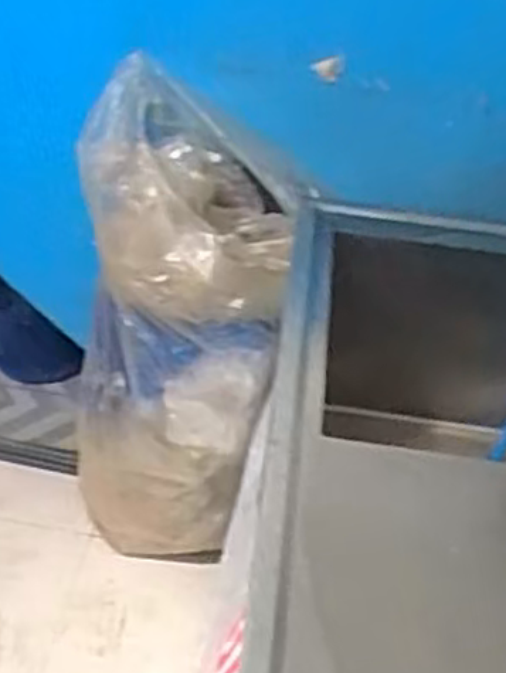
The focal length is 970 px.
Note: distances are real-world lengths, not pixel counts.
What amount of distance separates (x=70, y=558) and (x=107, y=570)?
3.37 inches

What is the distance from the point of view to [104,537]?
78.34 inches

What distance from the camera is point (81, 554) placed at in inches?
77.81

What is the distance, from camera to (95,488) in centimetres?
199.2

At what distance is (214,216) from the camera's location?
5.571 feet

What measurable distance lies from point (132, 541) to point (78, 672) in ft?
0.944

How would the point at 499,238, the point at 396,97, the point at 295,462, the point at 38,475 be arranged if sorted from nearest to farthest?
1. the point at 295,462
2. the point at 499,238
3. the point at 396,97
4. the point at 38,475

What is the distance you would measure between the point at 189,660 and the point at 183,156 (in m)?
0.906

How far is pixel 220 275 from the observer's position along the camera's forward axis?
62.85 inches

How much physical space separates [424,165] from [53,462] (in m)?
0.991

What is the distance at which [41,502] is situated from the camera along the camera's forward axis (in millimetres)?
2056

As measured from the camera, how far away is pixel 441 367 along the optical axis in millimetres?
1733

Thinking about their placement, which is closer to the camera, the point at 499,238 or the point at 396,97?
the point at 499,238

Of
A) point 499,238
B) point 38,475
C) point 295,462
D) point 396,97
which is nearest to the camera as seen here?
point 295,462

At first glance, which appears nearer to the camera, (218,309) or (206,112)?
(218,309)

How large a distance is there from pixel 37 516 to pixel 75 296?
0.485m

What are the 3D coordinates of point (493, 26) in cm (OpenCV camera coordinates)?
(35.3, -45.5, 152.0)

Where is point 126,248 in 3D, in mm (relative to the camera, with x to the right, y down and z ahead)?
(-214, -147, 1655)

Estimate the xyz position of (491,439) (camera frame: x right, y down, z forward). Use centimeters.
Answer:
(39.1, 17.2, 162.7)

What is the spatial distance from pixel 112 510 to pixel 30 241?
571 millimetres

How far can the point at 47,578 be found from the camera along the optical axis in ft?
6.314

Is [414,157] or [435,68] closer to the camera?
[435,68]

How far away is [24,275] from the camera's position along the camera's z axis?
1997mm
